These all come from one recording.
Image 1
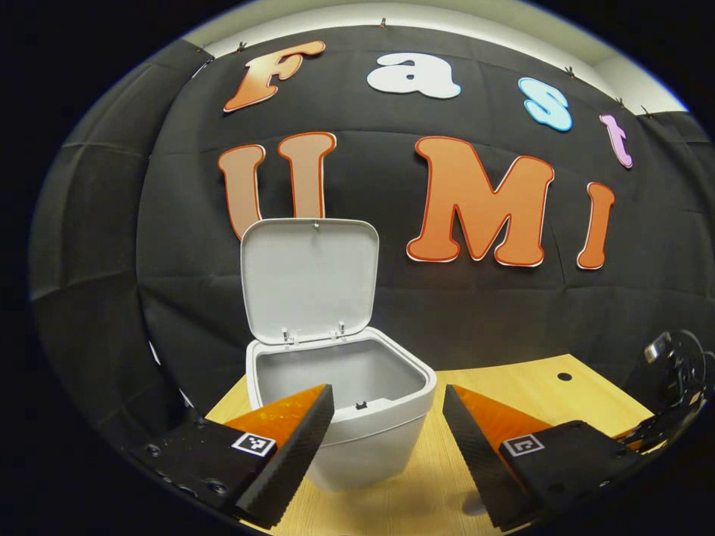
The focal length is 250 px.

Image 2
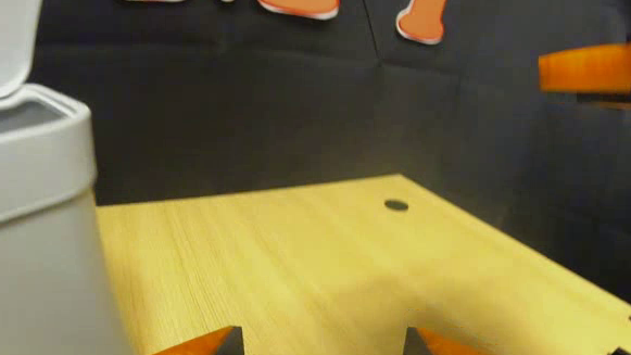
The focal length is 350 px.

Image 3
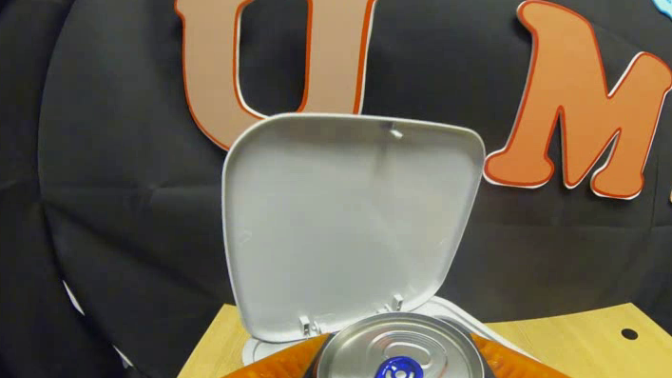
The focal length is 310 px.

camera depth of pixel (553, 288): 51 centimeters
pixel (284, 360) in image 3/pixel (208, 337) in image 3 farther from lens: pixel (208, 337) in image 3
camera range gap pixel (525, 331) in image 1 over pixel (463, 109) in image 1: 16 centimeters
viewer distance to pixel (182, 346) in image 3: 63 centimeters
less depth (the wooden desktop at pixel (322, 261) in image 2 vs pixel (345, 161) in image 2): the wooden desktop at pixel (322, 261) in image 2
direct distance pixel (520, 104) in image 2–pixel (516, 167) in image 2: 24 centimeters
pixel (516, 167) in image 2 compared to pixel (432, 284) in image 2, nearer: pixel (432, 284) in image 2
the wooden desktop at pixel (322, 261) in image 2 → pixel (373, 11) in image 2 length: 53 centimeters
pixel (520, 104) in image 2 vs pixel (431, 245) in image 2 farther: pixel (520, 104) in image 2
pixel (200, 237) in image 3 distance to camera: 51 centimeters
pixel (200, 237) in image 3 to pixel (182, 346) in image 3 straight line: 42 centimeters
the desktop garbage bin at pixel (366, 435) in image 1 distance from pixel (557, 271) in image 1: 67 centimeters
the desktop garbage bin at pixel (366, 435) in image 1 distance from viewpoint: 20 centimeters
